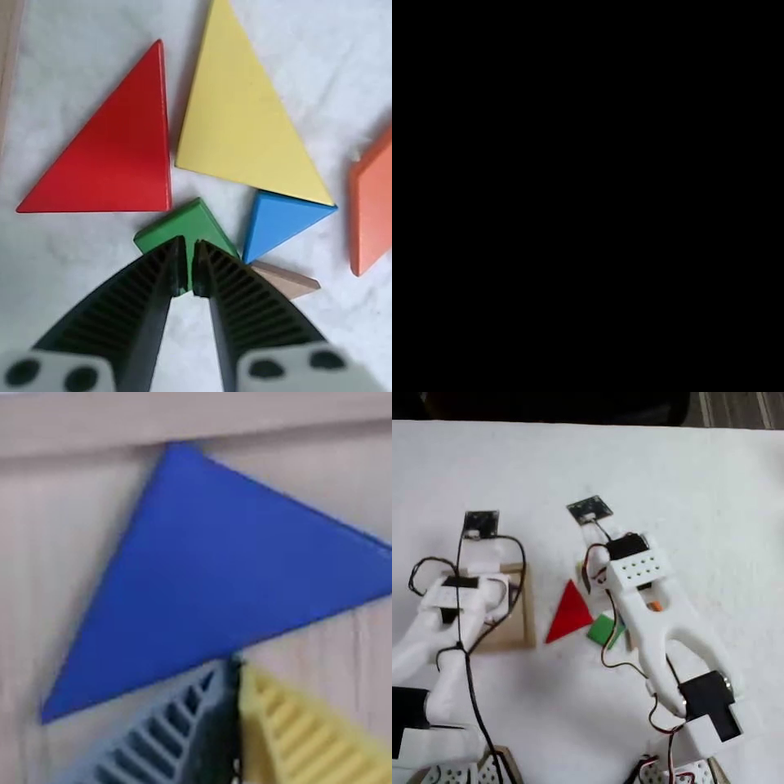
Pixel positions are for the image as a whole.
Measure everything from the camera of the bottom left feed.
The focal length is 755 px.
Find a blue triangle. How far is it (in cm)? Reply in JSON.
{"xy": [225, 576], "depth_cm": 12.3}
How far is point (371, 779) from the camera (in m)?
0.098
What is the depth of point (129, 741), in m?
0.105
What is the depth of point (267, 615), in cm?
12.4
